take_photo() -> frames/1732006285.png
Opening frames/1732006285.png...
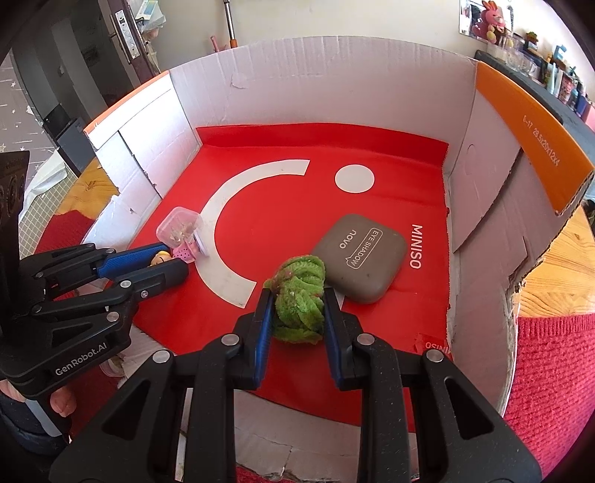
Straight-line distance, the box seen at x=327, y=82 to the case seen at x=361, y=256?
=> 13.7 centimeters
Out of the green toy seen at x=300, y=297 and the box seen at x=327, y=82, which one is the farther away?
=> The box
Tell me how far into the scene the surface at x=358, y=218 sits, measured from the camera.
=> 13.6 centimeters
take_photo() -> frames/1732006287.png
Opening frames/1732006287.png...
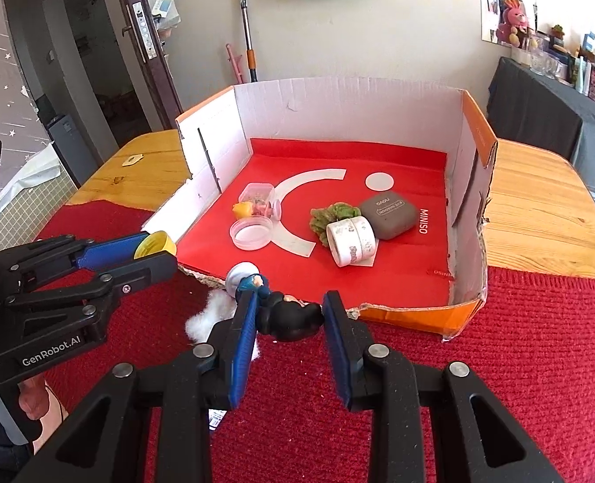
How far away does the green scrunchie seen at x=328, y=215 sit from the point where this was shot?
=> 23.1 centimeters
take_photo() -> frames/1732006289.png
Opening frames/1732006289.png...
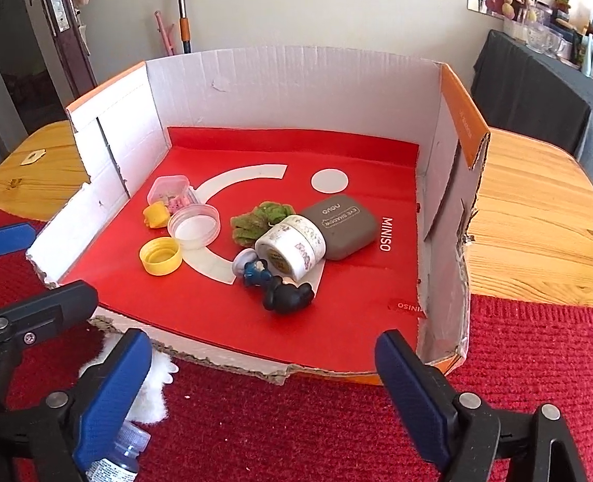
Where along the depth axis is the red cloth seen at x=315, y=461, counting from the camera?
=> 13.6 centimeters
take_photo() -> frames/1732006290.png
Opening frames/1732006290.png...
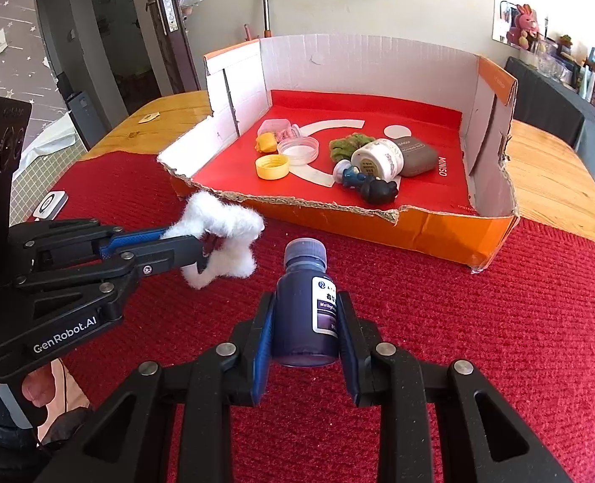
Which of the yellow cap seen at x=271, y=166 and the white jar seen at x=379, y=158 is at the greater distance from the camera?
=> The yellow cap
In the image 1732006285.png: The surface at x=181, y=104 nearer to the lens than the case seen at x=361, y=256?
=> No
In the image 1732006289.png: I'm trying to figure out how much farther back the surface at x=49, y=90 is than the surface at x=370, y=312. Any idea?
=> 230.2 centimeters
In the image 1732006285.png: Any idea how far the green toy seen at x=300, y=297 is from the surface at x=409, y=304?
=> 6.6 centimeters
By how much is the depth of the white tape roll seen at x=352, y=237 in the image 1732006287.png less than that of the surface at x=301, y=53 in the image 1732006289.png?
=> 3.7 centimeters
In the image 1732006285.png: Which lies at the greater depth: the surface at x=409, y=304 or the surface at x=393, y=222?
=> The surface at x=393, y=222
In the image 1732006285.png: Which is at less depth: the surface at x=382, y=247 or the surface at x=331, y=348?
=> The surface at x=331, y=348
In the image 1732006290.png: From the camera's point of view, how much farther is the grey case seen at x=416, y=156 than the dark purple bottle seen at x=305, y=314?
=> 10.5 centimeters
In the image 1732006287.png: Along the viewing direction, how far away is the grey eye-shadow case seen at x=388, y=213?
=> 23.2 centimeters
